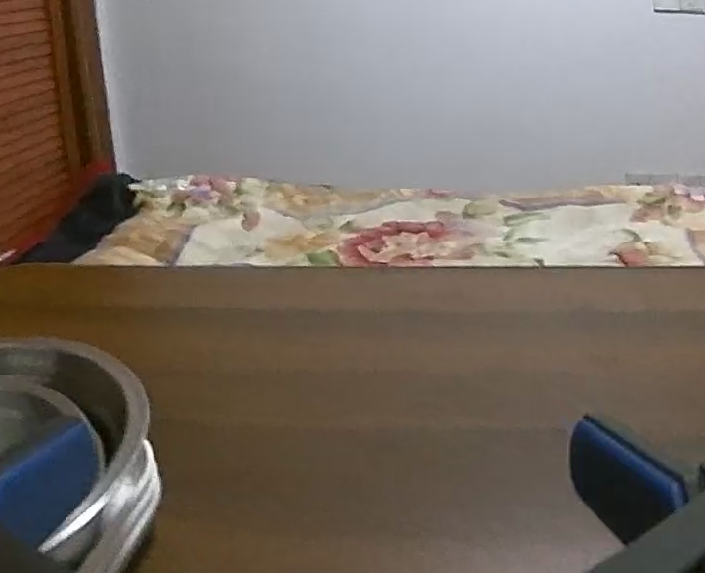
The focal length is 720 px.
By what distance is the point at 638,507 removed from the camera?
0.333 feet

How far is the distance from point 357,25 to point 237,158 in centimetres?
63.6

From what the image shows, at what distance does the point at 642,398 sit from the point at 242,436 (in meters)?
0.220

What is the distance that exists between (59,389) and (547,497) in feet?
0.751

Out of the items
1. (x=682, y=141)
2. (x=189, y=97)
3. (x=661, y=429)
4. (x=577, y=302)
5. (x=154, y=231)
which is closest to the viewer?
(x=661, y=429)

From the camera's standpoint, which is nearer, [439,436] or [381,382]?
[439,436]

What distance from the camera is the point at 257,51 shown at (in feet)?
7.606

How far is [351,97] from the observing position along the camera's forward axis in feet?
7.593

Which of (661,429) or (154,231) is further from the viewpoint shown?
(154,231)

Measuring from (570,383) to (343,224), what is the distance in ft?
3.705

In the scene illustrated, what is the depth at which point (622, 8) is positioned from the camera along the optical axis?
200.7 centimetres

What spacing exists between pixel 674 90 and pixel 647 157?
238 mm

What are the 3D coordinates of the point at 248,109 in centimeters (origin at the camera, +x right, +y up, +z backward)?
(-35.4, 60.5, -240.9)

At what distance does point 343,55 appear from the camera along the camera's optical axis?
2.263 m

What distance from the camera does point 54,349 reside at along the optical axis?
0.314 meters

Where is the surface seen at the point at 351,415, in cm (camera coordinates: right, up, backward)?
(0.0, -7.0, -39.2)

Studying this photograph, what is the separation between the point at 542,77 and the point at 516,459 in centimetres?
202.2

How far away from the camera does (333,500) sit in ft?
1.073

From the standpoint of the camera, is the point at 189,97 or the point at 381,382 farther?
the point at 189,97

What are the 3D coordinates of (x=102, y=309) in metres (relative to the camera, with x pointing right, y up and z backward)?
(-0.194, -0.019, -0.541)

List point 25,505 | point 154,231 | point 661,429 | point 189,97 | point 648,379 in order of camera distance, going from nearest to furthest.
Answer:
point 25,505 → point 661,429 → point 648,379 → point 154,231 → point 189,97

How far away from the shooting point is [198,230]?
1.456m

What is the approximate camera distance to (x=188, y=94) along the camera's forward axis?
7.995 ft
